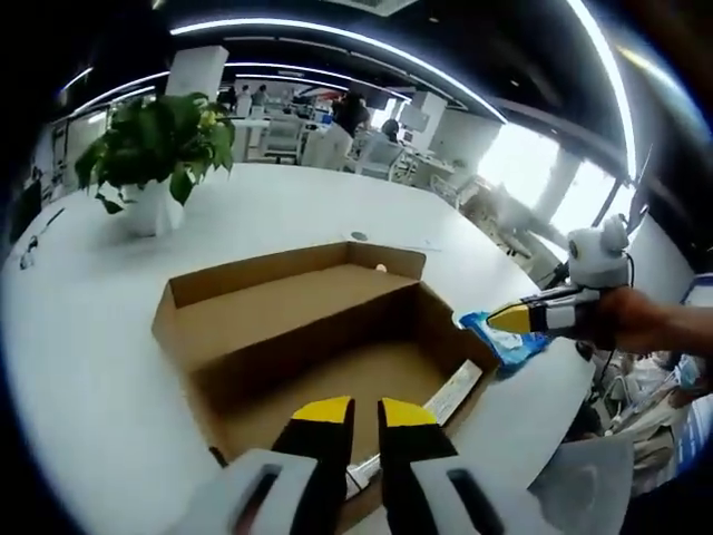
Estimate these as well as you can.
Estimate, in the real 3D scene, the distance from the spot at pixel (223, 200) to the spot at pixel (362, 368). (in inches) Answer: about 21.1 inches
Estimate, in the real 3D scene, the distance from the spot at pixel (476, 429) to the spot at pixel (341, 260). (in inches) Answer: about 13.4 inches
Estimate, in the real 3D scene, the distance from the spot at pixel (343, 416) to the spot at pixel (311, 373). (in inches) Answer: about 7.1 inches
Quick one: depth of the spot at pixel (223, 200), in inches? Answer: about 19.4 inches
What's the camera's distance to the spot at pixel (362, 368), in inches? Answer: about 11.1 inches
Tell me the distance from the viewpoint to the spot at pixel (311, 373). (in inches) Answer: about 10.0 inches
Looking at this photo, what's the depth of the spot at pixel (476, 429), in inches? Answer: about 10.0 inches
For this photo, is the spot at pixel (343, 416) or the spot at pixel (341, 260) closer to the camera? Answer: the spot at pixel (343, 416)
